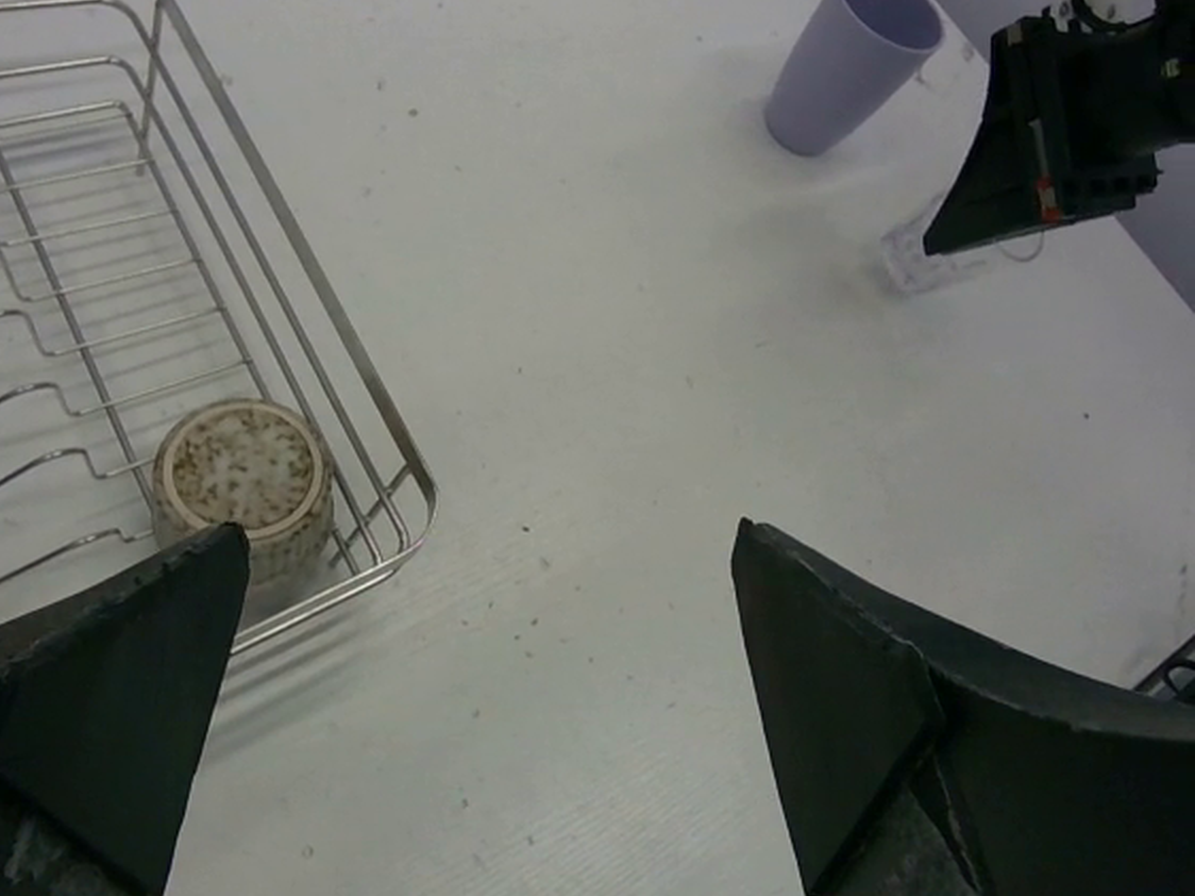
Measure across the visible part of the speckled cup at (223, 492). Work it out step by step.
True span ≈ 6.3 cm
Opposite edges: (154, 492), (330, 492)
Apparent span = 330 - 154 = 176 px
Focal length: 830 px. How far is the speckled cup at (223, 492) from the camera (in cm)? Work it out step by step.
Distance from the camera = focal length * true span / apparent span = 830 * 6.3 / 176 = 29.7 cm
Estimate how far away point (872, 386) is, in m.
0.51
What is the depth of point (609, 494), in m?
0.43
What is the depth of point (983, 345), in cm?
56.0
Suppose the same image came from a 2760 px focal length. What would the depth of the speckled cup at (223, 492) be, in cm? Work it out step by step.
Distance from the camera = focal length * true span / apparent span = 2760 * 6.3 / 176 = 98.8 cm
